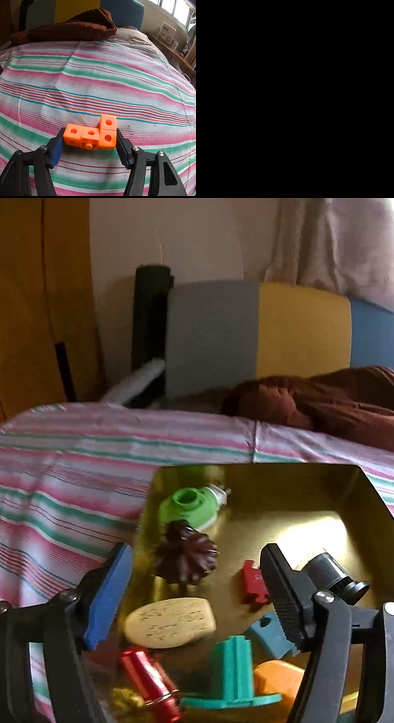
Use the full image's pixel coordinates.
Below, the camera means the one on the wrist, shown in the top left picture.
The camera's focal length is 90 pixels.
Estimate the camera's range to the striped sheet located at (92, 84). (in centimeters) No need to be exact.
About 16 cm from the camera.
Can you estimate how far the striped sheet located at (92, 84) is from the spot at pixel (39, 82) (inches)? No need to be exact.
~4 in
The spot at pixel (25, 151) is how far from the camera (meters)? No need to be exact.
Around 0.08 m.
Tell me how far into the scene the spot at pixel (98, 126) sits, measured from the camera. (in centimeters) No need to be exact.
Depth: 12 cm.
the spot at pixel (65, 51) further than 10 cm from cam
Yes.
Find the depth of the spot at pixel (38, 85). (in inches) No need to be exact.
Looks like 6 in.
